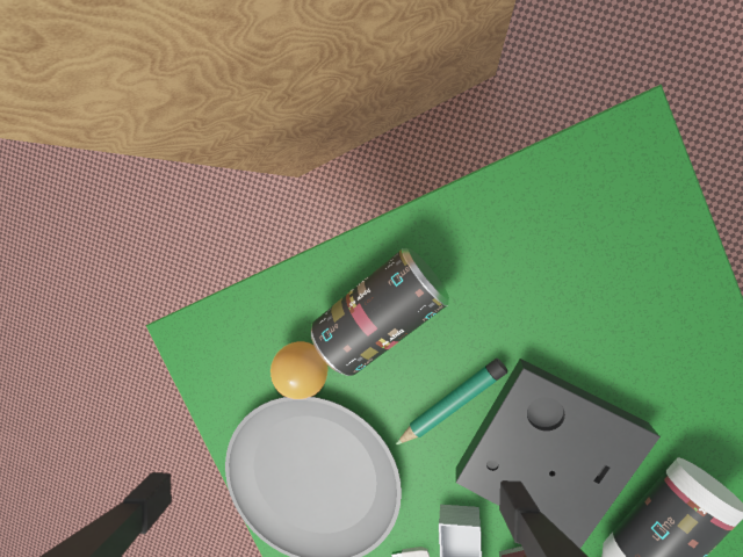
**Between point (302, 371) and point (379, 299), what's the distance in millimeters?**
109 millimeters.

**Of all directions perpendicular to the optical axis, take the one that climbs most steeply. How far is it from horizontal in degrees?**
15 degrees.

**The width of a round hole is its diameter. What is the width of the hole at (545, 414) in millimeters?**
34 millimeters.

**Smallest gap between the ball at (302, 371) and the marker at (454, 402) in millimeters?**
98 millimeters.

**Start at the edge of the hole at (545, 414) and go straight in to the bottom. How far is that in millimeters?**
8 millimeters.

